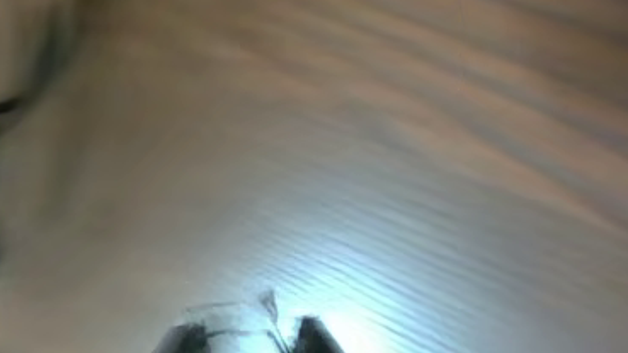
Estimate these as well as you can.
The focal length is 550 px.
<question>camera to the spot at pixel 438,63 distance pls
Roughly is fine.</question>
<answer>The spot at pixel 438,63 lies at roughly 0.22 metres from the camera.</answer>
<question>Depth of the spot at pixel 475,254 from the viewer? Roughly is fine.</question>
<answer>The range from the camera to the spot at pixel 475,254 is 0.21 metres.</answer>
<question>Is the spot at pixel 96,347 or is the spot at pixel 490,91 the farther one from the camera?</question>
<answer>As for the spot at pixel 96,347 and the spot at pixel 490,91, the farther away is the spot at pixel 96,347.</answer>
